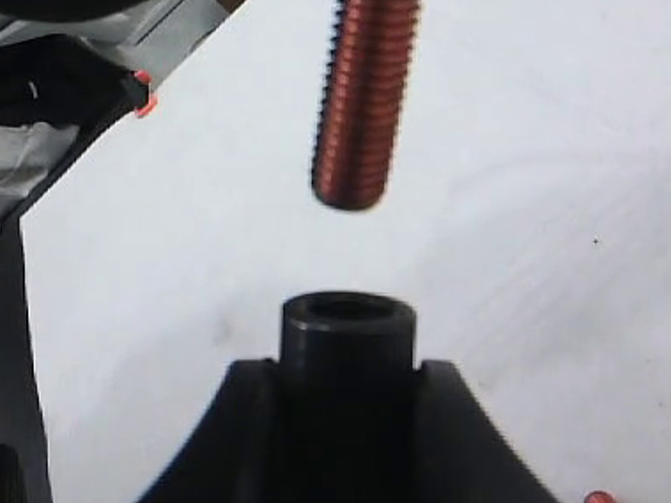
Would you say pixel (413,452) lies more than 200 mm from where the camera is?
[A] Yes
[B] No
B
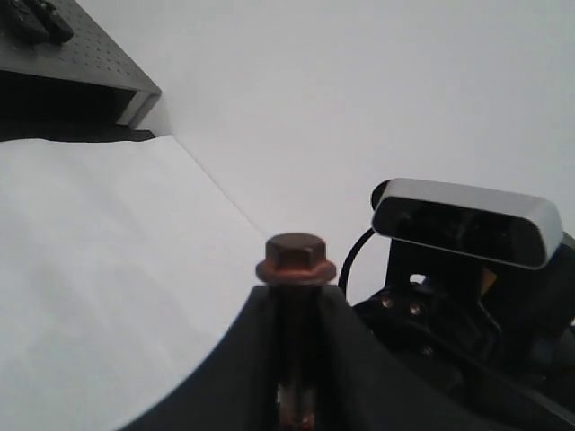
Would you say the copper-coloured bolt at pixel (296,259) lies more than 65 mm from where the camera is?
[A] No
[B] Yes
B
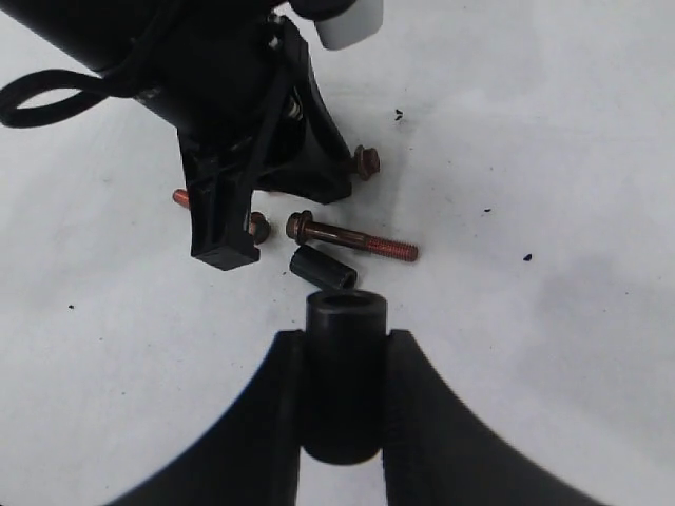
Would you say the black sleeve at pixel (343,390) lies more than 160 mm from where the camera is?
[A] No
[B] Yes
A
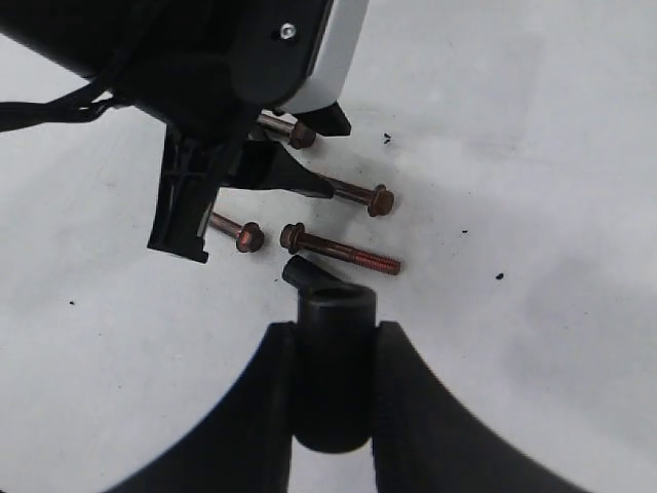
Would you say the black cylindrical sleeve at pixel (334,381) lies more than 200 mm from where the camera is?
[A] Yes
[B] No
B
